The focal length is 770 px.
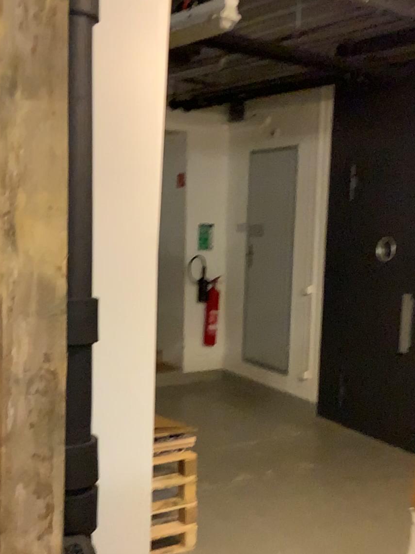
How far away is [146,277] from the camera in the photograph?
273cm

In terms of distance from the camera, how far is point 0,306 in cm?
196

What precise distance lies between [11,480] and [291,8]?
11.2ft

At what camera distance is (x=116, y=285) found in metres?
2.62

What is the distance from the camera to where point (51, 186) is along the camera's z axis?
6.67 feet

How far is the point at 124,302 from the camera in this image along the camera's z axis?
8.71 feet

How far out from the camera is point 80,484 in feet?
8.19

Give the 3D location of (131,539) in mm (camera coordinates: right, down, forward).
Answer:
(-284, 976, 2830)

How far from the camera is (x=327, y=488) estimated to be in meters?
4.73

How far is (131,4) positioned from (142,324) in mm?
1086

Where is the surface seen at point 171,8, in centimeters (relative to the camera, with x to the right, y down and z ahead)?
(-19, -139, 413)

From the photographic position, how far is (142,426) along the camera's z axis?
2800 mm

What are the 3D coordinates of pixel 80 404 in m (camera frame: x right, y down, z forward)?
(-0.42, 0.43, 2.56)

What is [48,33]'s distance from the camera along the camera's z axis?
2.04 m
